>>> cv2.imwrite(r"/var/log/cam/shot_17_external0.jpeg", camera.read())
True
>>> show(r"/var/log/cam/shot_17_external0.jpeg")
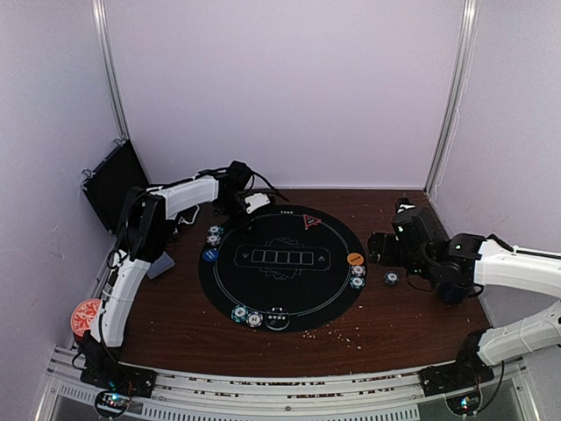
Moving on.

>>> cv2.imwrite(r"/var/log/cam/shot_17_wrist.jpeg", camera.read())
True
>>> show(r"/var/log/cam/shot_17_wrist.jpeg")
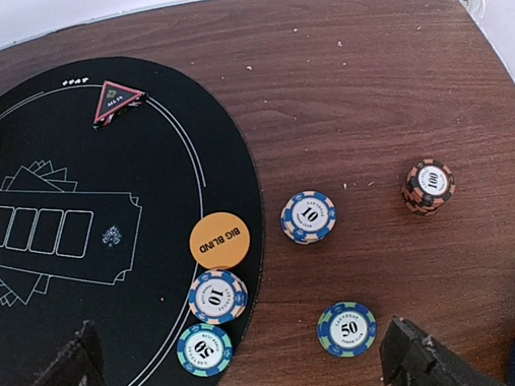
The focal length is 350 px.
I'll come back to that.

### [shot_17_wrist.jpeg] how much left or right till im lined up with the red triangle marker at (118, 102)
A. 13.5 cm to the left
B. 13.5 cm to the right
A

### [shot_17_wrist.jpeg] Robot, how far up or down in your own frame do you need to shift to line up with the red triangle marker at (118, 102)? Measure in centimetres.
0.5 cm up

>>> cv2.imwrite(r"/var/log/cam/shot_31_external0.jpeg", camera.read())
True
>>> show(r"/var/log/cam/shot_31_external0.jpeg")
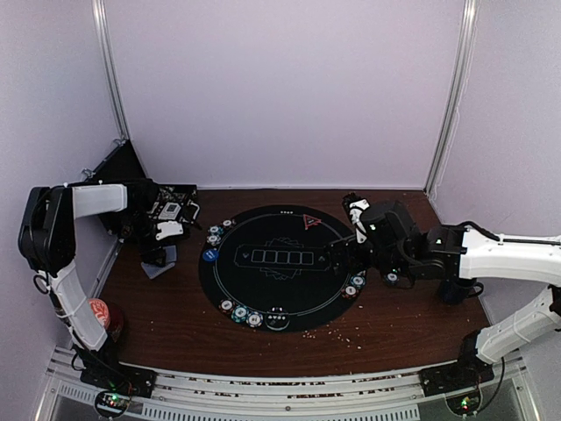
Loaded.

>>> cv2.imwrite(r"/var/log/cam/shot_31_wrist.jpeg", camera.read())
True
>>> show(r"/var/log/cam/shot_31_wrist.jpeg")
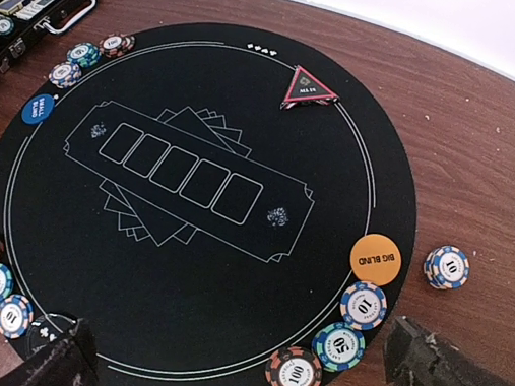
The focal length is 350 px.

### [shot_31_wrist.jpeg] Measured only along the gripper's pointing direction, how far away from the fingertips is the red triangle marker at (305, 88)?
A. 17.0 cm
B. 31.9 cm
B

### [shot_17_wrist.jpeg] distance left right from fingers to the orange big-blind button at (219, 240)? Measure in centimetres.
1.8 cm to the left

